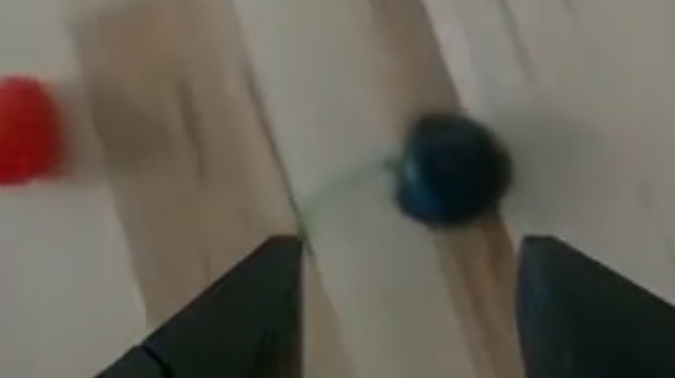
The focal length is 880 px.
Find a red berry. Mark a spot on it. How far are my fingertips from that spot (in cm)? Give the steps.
Where the fingertips would meet: pixel (427, 282), depth ≈ 11.0 cm
Red berry: pixel (12, 133), depth ≈ 20.9 cm
Forward = object depth - fingertip depth = 20.9 - 11.0 = 9.9 cm
Right of the fingertips ≈ -9.0 cm
Down from the fingertips ≈ -1.8 cm
Straight-line distance = √(forward² + right² + down²) = √(9.9² + (-9.0)² + (-1.8)²) = 13.5 cm
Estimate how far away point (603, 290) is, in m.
0.088
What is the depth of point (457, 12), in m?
0.209
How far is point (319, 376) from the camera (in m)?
0.203
